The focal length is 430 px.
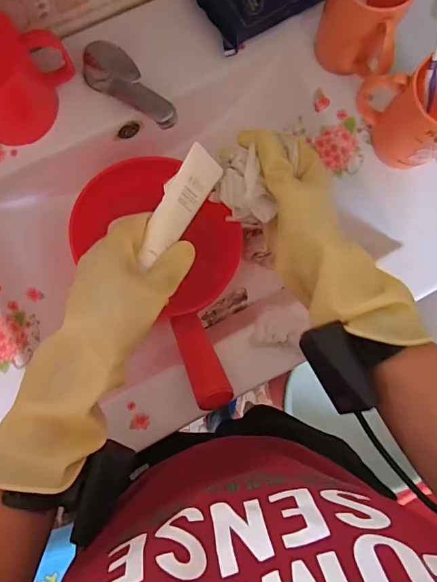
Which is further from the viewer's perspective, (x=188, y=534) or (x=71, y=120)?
(x=71, y=120)

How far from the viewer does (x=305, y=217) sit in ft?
1.158

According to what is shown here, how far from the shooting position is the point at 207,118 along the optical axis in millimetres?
566

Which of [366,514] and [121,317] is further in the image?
[121,317]

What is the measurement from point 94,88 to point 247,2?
198 millimetres

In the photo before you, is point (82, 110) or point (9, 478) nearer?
point (9, 478)

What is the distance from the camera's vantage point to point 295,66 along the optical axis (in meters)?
0.522

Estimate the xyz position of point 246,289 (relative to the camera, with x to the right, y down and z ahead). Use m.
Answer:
(0.036, -0.003, 0.580)

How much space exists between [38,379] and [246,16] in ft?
1.458

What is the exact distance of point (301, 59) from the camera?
0.518 metres

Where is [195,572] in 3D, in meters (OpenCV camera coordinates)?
(-0.012, 0.145, 0.222)

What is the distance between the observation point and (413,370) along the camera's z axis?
0.325m

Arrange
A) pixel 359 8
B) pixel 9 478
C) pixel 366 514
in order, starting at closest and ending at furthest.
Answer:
pixel 366 514 → pixel 9 478 → pixel 359 8

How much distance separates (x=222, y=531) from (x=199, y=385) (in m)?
0.180

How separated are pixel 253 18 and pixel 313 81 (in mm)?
100

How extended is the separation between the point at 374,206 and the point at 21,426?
439 mm

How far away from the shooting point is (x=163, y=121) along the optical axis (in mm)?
449

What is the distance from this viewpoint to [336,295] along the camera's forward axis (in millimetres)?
334

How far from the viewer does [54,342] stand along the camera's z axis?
312mm

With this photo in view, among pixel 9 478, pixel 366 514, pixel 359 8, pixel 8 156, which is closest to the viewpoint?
pixel 366 514

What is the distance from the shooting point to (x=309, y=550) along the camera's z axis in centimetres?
22.0

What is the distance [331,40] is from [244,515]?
47.3 centimetres

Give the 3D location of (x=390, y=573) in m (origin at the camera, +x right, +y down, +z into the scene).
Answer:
(0.076, 0.125, 0.195)
